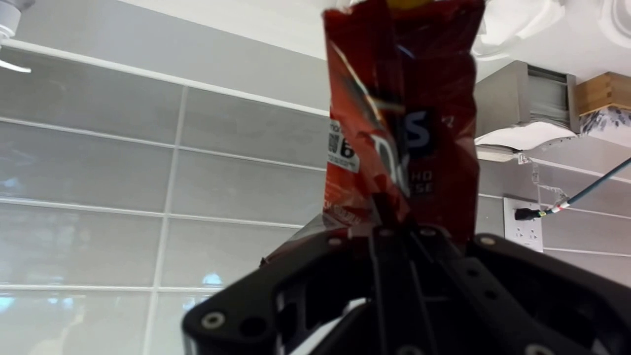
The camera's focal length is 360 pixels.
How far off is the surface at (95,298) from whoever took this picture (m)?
0.481 m.

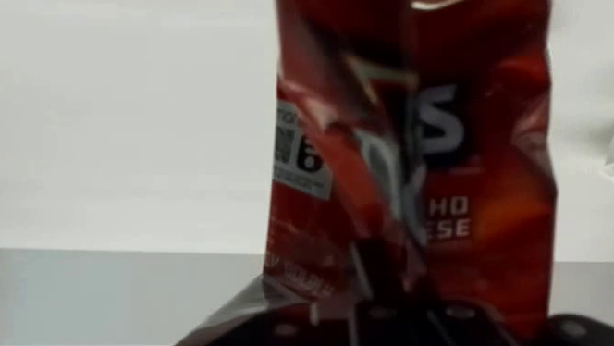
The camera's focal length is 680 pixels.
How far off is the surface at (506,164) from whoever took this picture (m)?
0.158 m.

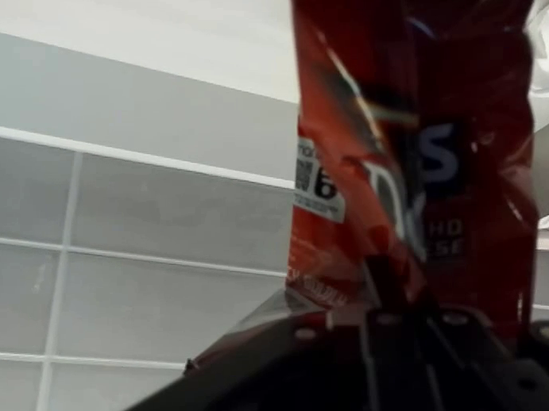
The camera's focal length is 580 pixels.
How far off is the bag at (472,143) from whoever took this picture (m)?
0.130 m.

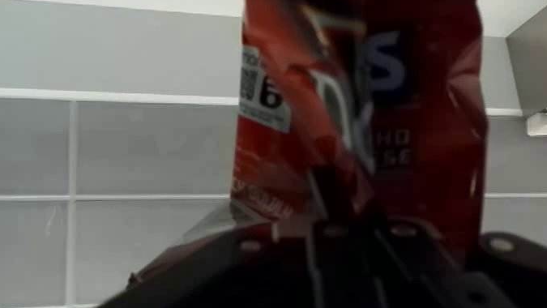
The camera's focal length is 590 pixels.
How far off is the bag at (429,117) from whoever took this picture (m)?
0.139 m.

